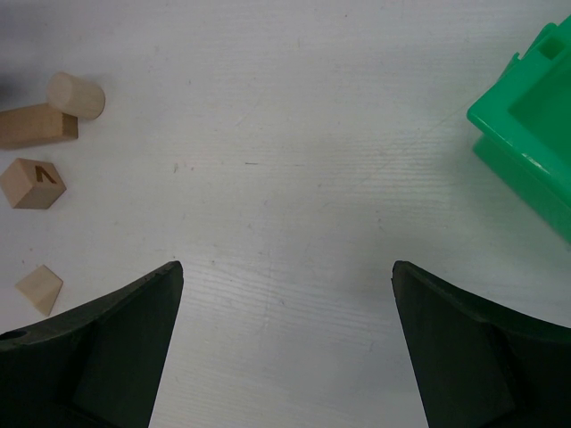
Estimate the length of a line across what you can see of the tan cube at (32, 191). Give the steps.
Physical size ≈ 4.1 cm
Edge pixels: (31, 209), (34, 161)
Apparent size = √((34 − 31)² + (209 − 161)²) = 48 px
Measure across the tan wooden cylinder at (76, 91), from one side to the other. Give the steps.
Physical size ≈ 2.9 cm
Edge pixels: (70, 114), (81, 78)
Apparent size = √((81 − 70)² + (114 − 78)²) = 38 px
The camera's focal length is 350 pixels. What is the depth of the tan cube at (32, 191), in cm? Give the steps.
Depth = focal length × physical size / apparent size = 350 × 4.1 / 48 = 29.9 cm
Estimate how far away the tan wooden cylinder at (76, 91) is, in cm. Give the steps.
Depth = focal length × physical size / apparent size = 350 × 2.9 / 38 = 26.7 cm
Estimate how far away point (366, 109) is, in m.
0.22
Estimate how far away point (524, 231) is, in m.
0.19
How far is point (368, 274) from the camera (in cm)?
22.0
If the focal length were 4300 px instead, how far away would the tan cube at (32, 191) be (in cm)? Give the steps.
Depth = focal length × physical size / apparent size = 4300 × 4.1 / 48 = 367.3 cm
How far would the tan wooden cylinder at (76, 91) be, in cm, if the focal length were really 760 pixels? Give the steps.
Depth = focal length × physical size / apparent size = 760 × 2.9 / 38 = 58.0 cm
